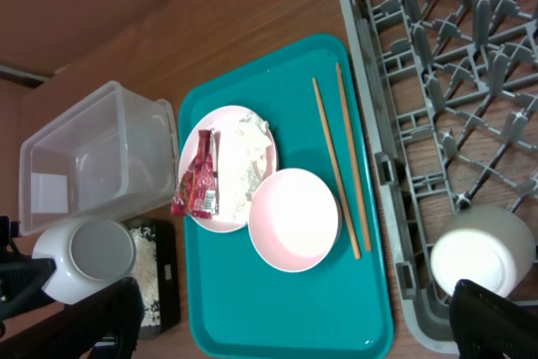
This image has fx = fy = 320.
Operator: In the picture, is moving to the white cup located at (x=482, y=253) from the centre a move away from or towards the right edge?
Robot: Towards.
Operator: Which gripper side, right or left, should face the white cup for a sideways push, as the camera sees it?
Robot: Right.
